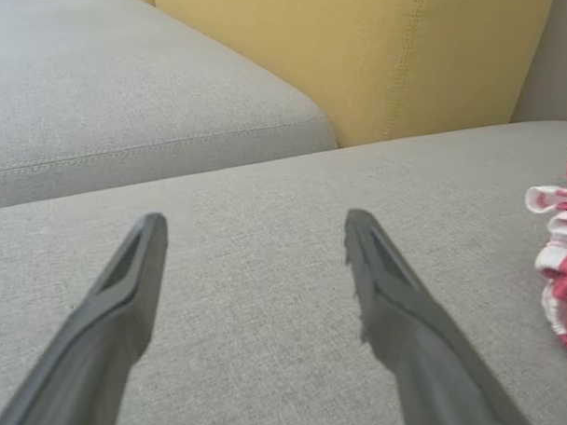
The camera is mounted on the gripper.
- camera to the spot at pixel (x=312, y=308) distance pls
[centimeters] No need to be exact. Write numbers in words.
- Twenty-six centimetres
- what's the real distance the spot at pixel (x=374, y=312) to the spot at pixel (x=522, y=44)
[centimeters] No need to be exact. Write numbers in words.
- Seventy-five centimetres
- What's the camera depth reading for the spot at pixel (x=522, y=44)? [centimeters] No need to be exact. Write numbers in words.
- Seventy centimetres
